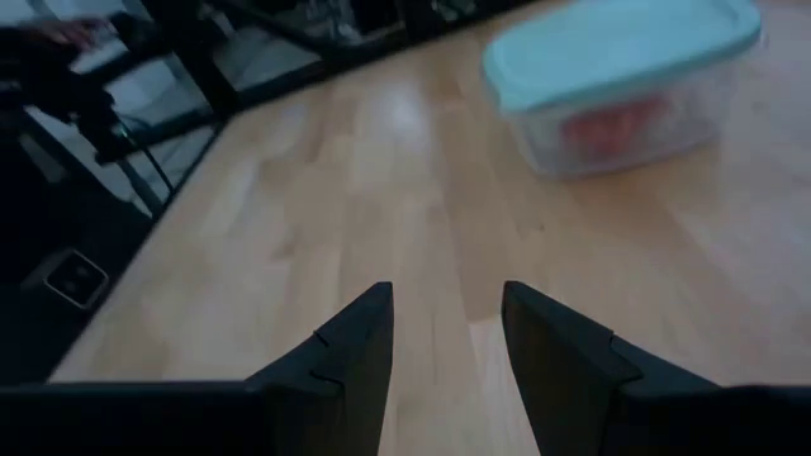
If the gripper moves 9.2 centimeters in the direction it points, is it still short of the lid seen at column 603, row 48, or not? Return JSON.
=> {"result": true}
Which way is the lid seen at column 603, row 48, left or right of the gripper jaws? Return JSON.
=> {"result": "right"}
